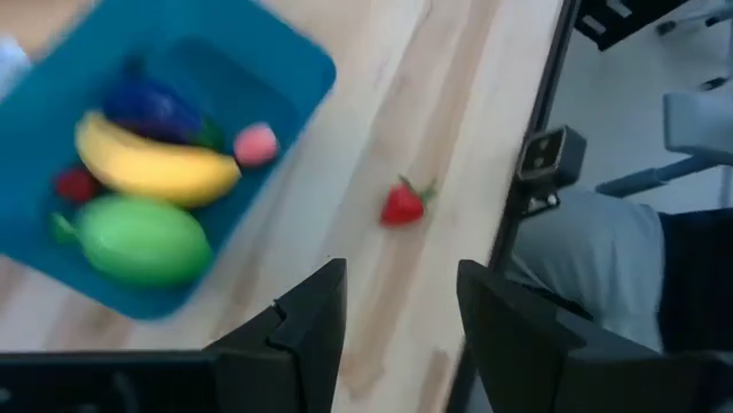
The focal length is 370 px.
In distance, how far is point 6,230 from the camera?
0.665ft

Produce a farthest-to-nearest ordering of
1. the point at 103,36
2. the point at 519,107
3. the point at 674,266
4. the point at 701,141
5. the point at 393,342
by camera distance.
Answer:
the point at 674,266
the point at 701,141
the point at 519,107
the point at 393,342
the point at 103,36

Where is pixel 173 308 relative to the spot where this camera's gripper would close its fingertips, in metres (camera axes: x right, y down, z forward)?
(-0.111, 0.031, 0.080)

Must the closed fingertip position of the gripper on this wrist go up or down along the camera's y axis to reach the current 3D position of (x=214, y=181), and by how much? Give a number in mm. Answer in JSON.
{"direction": "up", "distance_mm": 37}

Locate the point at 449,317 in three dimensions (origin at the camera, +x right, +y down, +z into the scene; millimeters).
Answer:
(67, 89, 310)

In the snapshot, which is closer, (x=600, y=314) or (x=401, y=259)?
(x=401, y=259)

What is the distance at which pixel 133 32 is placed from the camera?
225 mm

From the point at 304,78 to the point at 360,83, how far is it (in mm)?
67

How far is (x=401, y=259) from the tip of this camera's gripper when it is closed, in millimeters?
195

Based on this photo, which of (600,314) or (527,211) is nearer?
(527,211)

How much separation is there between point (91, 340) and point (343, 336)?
217mm

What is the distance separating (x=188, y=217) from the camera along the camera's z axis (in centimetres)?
21.4

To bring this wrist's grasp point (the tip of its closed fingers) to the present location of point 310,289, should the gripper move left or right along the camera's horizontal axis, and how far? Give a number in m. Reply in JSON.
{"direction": "left", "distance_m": 0.023}

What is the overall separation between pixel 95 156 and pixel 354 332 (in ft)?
0.671

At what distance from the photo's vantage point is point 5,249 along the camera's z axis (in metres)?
0.183

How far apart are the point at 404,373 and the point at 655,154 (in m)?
1.578

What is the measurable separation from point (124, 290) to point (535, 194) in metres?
0.310

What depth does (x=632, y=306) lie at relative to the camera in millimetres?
629

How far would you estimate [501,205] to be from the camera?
13.47 inches

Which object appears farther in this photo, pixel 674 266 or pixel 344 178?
pixel 674 266

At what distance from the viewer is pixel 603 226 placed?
65.5 centimetres

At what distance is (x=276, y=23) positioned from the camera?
224 millimetres

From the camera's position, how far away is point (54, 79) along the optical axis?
193 mm

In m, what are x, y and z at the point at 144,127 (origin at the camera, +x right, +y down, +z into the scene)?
(-0.140, -0.051, 0.229)

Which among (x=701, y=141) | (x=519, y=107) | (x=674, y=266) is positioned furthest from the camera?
(x=674, y=266)

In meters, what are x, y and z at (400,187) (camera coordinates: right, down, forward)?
(0.025, -0.019, 0.311)

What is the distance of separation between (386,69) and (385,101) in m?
0.029
